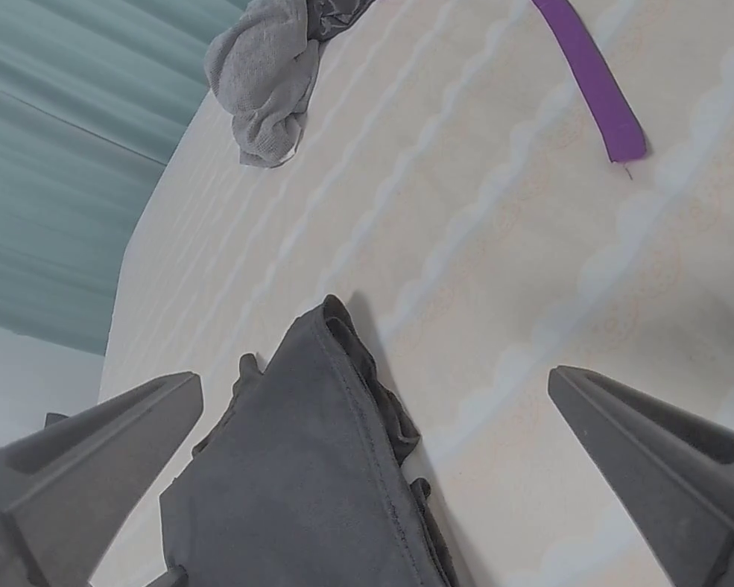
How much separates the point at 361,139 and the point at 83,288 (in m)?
2.373

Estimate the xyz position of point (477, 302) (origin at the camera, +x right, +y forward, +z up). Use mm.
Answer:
(55, 192, -6)

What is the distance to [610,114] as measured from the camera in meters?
0.147

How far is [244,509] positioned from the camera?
0.271 metres

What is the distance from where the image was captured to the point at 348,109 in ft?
1.102

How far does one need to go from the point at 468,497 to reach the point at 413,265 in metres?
0.127

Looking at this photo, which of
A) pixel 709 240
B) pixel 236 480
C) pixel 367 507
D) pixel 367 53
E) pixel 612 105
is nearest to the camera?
pixel 709 240

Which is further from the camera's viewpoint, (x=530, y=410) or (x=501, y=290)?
(x=501, y=290)

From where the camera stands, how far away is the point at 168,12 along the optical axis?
1130 millimetres

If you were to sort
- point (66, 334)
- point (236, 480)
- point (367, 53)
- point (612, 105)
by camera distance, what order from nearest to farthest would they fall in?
point (612, 105), point (236, 480), point (367, 53), point (66, 334)

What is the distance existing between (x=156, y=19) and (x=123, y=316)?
44.43 inches

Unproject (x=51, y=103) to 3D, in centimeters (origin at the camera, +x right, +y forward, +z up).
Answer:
(-135.7, 120.6, 71.1)

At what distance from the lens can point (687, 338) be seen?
11.7 cm

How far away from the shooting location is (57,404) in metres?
2.035

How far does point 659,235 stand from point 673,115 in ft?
0.176

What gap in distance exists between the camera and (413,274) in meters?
0.230

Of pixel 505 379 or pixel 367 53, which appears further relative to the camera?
pixel 367 53

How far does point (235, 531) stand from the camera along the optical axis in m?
0.272

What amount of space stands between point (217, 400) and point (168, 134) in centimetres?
155.5

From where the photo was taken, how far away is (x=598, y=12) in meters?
0.154

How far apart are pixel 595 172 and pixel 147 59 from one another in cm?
171.6

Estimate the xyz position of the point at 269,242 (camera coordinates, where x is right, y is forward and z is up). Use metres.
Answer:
(-0.100, 0.388, 0.050)

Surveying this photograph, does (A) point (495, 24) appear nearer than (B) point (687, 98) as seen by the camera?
No
